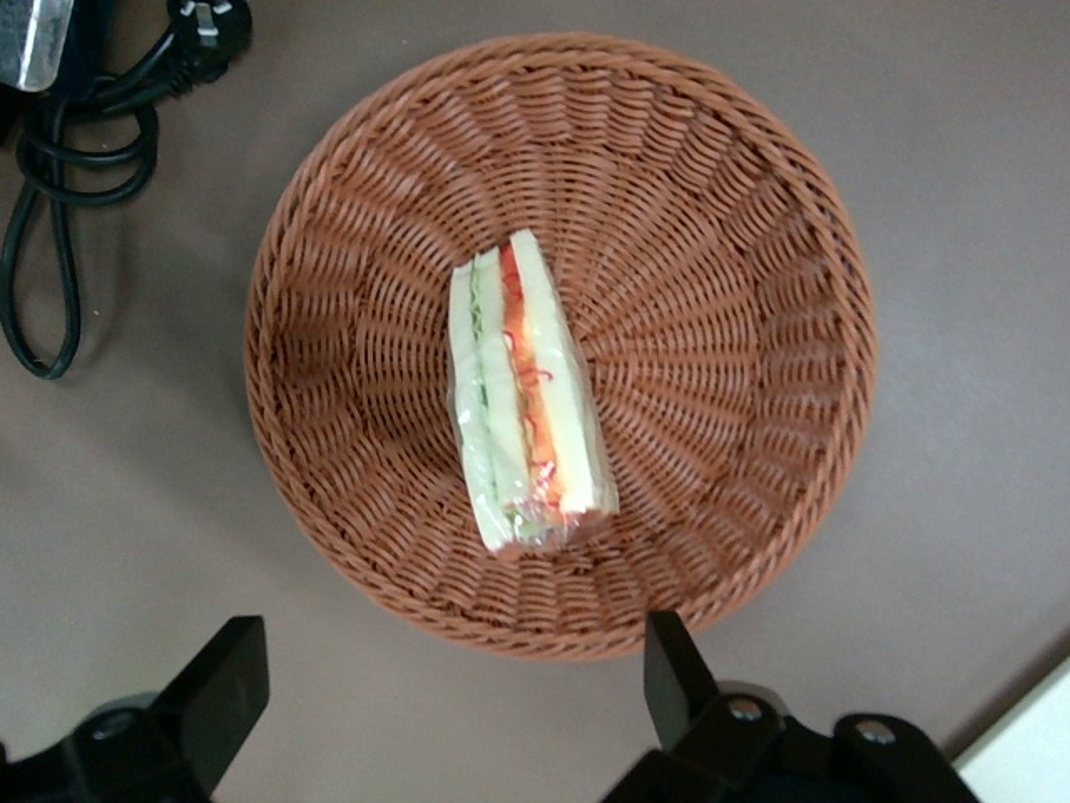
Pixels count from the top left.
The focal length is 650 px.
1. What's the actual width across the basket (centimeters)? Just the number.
29.0
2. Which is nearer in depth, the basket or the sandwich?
sandwich
